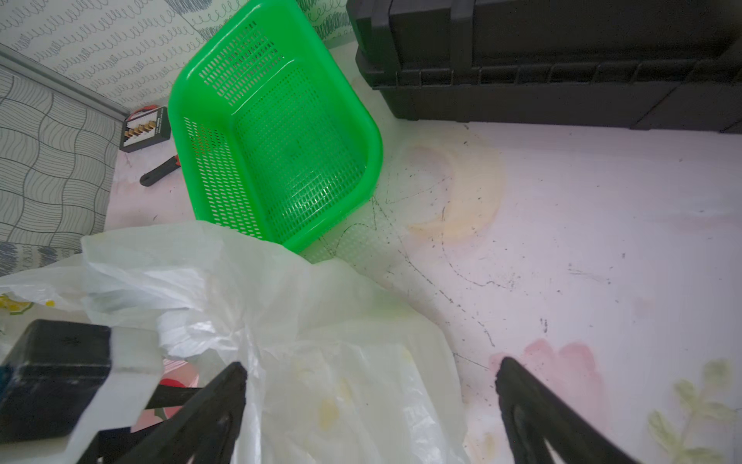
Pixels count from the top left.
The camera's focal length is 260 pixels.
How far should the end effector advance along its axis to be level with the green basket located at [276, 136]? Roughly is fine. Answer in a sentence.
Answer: The green basket is 41 centimetres ahead.
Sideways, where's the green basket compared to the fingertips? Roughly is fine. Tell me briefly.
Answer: Roughly 16 centimetres left for the green basket.
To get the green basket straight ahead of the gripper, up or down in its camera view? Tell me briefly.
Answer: Up, in the image.
